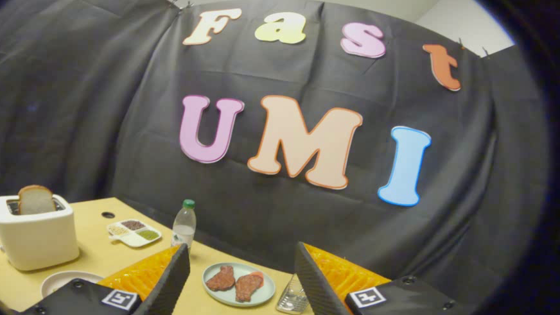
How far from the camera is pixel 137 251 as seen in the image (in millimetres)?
459

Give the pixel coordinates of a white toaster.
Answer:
(35, 235)

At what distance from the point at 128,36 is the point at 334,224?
1370 mm

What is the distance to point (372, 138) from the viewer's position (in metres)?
0.65

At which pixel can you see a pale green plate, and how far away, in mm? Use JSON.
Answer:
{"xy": [268, 292], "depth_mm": 471}

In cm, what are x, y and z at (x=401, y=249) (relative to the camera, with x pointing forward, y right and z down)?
(59.7, 45.7, 36.7)

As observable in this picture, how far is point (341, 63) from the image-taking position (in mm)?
674

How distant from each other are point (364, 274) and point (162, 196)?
919 mm

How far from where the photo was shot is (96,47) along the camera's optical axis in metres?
0.55

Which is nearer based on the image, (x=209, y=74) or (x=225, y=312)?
(x=225, y=312)

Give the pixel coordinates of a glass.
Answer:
(292, 300)

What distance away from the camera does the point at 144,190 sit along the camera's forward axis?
32.66 inches

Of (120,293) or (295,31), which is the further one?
(295,31)

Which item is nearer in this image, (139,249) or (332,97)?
(139,249)

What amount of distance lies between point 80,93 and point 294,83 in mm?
924

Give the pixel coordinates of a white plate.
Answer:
(64, 278)

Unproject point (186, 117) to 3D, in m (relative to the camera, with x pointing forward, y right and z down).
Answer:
(0.792, -0.379, -0.193)

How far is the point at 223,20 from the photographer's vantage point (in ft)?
2.59

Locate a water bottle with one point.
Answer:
(183, 224)

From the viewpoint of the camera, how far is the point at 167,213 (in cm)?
80.2

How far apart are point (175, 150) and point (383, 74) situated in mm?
887

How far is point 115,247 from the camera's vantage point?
0.42 metres

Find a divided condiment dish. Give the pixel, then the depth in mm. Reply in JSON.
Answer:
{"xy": [135, 233], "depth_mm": 524}
